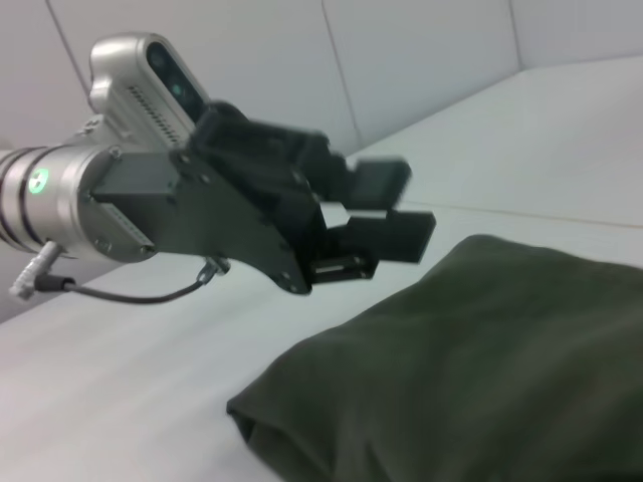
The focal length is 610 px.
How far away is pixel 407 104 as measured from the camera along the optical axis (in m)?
1.12

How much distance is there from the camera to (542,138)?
0.79m

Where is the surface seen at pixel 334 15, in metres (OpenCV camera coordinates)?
(0.010, -0.370, 0.998)

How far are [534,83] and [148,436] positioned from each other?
942mm

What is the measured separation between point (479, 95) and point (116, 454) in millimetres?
958

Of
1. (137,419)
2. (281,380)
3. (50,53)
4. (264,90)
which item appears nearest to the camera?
(281,380)

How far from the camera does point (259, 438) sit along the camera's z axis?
37.0 cm

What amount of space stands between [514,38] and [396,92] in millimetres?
302

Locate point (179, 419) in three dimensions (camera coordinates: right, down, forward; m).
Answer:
(-0.104, 0.125, 0.430)

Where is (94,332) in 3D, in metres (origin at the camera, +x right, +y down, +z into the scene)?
(-0.239, 0.093, 0.630)

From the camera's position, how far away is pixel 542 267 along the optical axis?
1.279ft

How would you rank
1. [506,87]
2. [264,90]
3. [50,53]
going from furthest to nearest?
[506,87]
[264,90]
[50,53]

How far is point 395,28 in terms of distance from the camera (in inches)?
42.00

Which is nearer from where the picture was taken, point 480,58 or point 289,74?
point 289,74

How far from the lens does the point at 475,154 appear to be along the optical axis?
81.6cm

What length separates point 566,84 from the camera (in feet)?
3.36

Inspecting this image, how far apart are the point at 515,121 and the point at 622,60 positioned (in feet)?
0.98

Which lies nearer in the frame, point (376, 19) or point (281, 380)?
point (281, 380)

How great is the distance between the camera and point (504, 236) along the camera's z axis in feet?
1.78

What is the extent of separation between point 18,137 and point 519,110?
720 mm

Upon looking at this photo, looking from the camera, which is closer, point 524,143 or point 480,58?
point 524,143

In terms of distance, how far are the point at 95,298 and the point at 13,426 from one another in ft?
0.81

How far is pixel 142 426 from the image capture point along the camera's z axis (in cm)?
43.7
